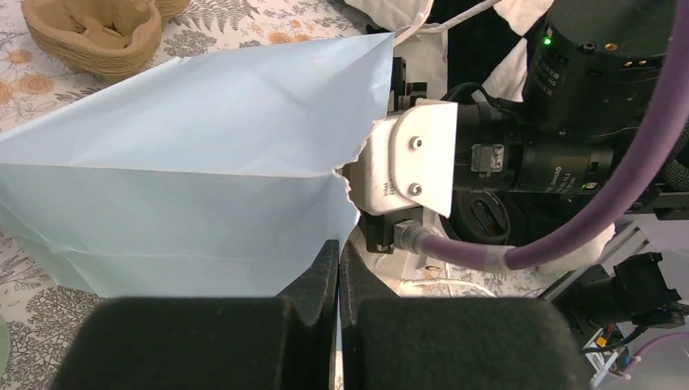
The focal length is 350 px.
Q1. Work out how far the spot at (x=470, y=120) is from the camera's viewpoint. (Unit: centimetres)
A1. Approximately 21.0 cm.

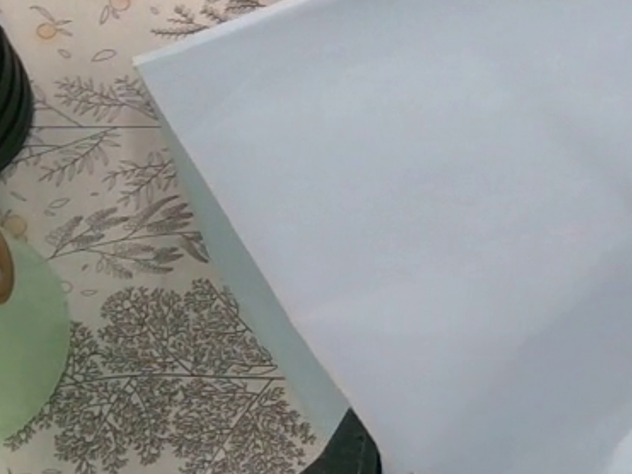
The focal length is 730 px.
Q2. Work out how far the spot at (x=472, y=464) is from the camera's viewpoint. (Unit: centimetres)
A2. Approximately 11.1 cm.

